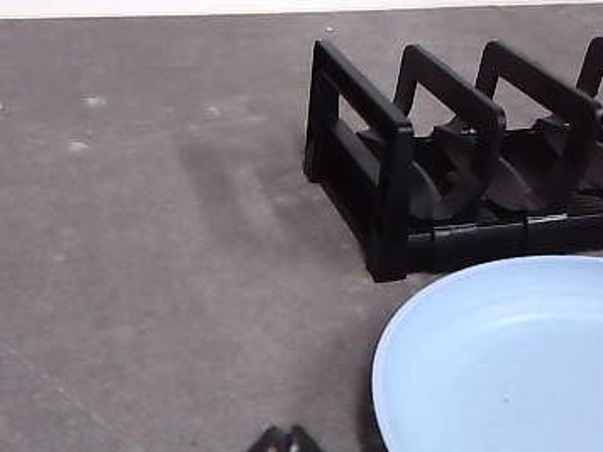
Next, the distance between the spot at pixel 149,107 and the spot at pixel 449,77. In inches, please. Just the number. 8.7
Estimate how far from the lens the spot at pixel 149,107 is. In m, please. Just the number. 0.526
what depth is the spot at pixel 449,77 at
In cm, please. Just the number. 39.0
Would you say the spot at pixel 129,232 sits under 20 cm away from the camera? no
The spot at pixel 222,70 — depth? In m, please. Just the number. 0.598
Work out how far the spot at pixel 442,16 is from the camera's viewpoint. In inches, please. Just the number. 29.8
